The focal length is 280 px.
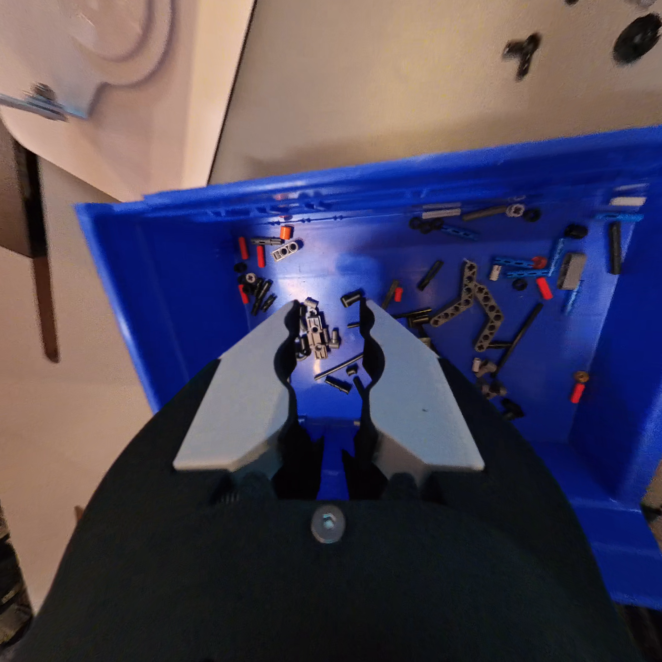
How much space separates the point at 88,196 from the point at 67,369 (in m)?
0.201

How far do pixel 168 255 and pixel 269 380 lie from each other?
0.399ft

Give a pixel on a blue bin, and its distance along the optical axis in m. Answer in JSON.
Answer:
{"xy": [179, 322], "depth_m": 0.169}

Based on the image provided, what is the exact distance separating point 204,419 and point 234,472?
0.018m

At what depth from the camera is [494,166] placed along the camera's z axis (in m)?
0.090

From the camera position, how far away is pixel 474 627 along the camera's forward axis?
39mm

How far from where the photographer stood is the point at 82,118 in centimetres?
19.2

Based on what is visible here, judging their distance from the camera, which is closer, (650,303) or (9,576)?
(650,303)

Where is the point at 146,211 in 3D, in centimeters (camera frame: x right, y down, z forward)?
(-8.4, -5.4, 12.6)

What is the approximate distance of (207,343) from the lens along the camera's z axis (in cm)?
19.3

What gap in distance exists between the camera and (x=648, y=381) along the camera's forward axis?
160mm

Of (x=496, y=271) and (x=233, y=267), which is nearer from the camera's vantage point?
(x=496, y=271)

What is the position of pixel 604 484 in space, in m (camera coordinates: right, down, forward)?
(0.188, 0.106, 0.191)

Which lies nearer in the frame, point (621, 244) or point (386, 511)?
point (386, 511)

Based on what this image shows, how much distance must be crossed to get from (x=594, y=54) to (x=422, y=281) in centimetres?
14.0

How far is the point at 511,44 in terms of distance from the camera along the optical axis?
0.472ft

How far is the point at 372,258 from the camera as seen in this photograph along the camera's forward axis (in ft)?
0.661

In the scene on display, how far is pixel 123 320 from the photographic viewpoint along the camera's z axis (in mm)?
138
